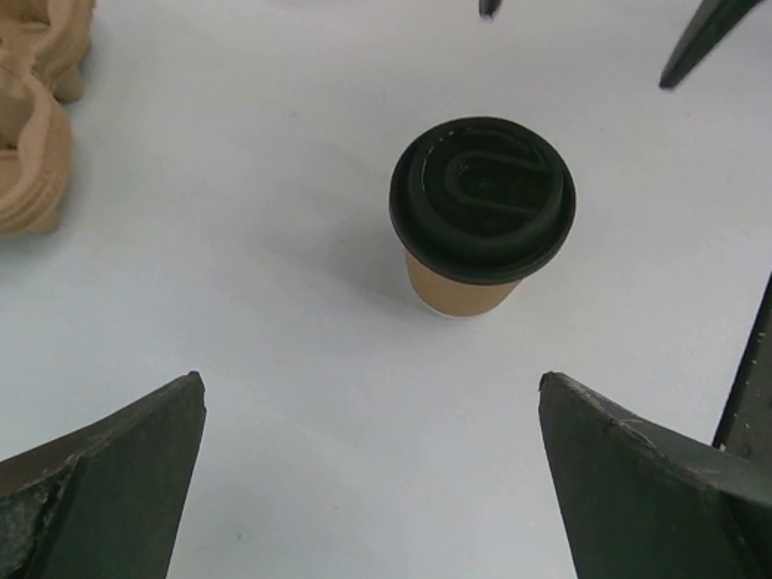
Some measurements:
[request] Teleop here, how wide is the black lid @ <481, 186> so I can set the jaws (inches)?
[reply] 3.4 inches.
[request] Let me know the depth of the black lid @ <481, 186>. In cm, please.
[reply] 26.7 centimetres.
